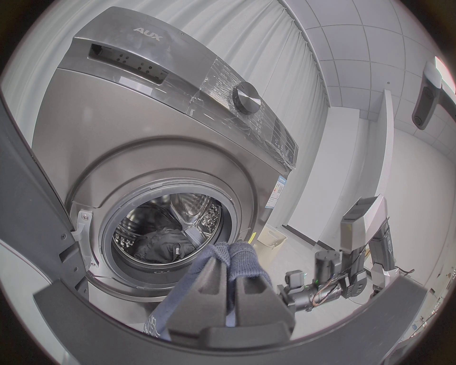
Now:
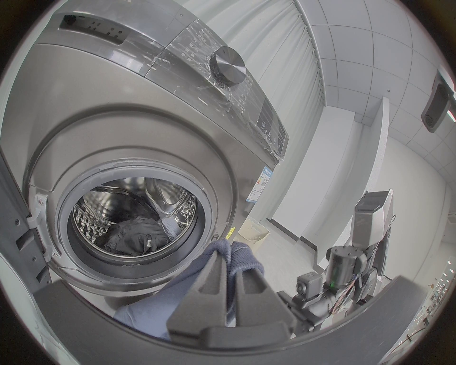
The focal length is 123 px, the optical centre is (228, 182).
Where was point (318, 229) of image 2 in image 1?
[334, 232]
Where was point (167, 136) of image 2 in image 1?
[203, 158]
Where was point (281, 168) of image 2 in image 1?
[294, 174]
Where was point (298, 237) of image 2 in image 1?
[316, 242]
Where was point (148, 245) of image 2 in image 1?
[177, 253]
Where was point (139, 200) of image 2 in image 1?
[164, 213]
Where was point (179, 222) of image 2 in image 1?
[201, 231]
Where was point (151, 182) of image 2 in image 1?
[176, 196]
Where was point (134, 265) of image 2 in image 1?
[164, 271]
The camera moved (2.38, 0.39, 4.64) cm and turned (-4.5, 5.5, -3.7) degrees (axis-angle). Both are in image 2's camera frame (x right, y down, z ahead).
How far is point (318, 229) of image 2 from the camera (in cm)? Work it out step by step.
Match in image 1: (334, 232)
Lens distortion: too large to triangulate
Depth ~ 202.5 cm
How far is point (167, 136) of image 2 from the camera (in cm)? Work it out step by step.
Match in image 1: (203, 158)
Lens distortion: too large to triangulate
Depth ~ 15.4 cm
